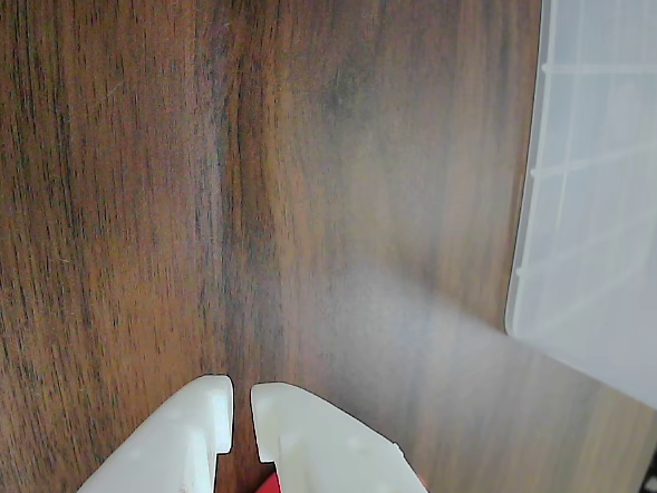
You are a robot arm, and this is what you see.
Input: Let me know the depth of the surface at [81, 297]. Use mm.
Output: 115mm from the camera.
Input: distance camera the surface at [47, 485]
Use mm.
Output: 126mm from the camera.
Input: What's the depth of the surface at [165, 340] in this frame in mm?
Output: Somewhere near 133mm.
Input: Tell me the distance from the camera to the surface at [195, 176]. Use mm.
Output: Depth: 123mm.
